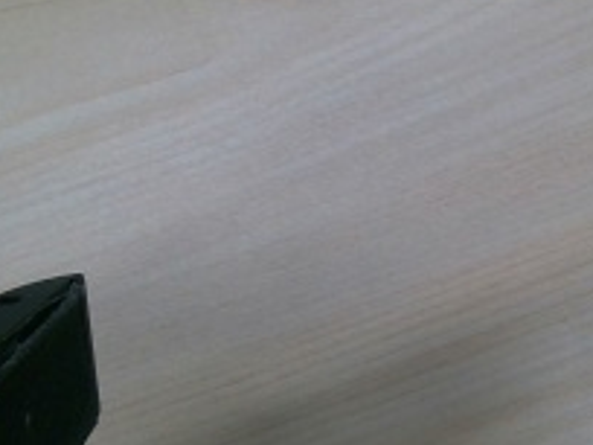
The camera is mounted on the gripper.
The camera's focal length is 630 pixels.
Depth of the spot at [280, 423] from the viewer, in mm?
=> 129mm
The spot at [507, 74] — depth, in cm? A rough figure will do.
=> 15cm
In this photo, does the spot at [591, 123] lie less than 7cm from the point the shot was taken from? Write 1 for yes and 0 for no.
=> 0
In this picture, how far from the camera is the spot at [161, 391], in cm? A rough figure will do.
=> 13cm
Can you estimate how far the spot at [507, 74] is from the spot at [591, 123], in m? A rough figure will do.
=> 0.02m
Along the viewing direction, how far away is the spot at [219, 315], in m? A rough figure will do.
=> 0.14m
